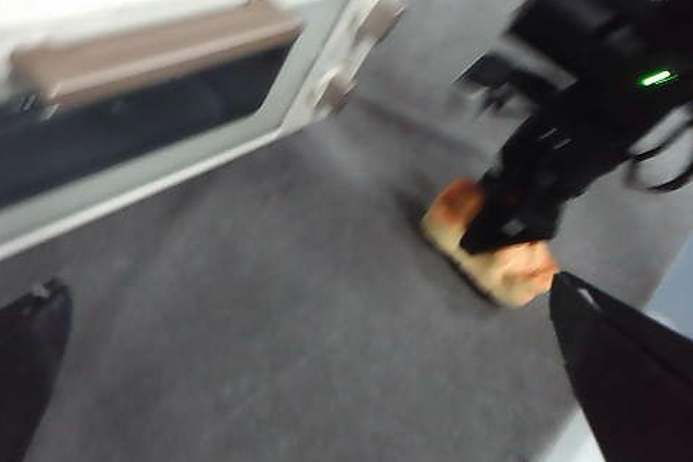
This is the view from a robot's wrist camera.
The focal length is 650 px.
tool tip to the oven located at [119, 10], distance please
A rough figure will do.
Answer: 18 centimeters.
How far away along the pointing direction is the bread located at [506, 275] from the gripper fingertips? A rough figure will do.
Answer: 31 centimeters.
Which way is the bread located at [506, 275] from the fingertips, left or right, and how far? A rough figure will do.
Answer: Right by 14 centimeters.
